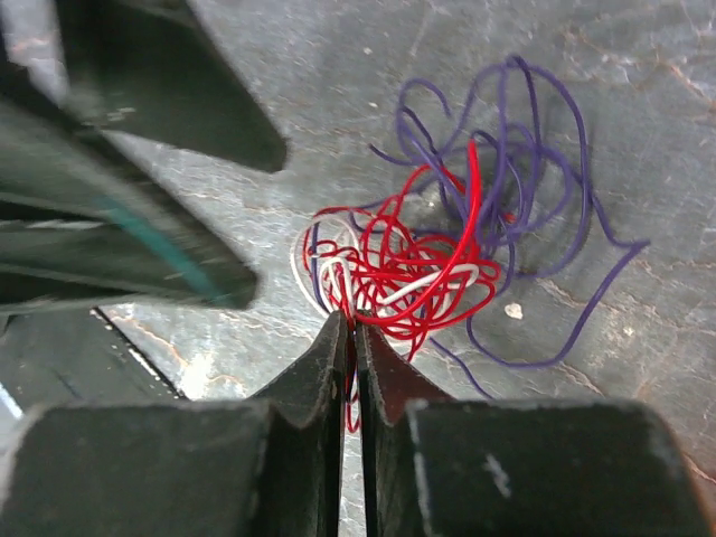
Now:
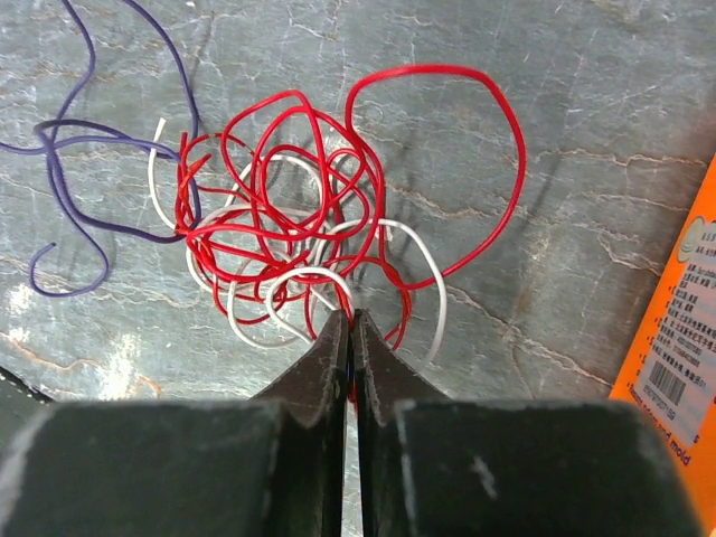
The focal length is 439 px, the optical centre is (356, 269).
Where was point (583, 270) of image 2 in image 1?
[709, 374]
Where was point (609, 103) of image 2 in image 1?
out of view
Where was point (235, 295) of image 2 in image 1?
hidden
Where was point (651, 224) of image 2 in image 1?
out of view
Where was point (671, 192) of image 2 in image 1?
out of view
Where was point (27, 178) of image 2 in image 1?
[212, 221]
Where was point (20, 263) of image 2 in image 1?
hidden
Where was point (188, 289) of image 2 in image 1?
hidden
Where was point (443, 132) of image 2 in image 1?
[581, 233]
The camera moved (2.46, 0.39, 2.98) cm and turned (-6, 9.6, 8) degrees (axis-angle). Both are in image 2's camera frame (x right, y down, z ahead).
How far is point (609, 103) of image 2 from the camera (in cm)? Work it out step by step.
Same point in image 1: out of view, so can't triangulate
Depth ≈ 13.1 cm
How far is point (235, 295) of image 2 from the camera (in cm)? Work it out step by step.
Same point in image 1: hidden, so can't triangulate
Depth ≈ 17.5 cm
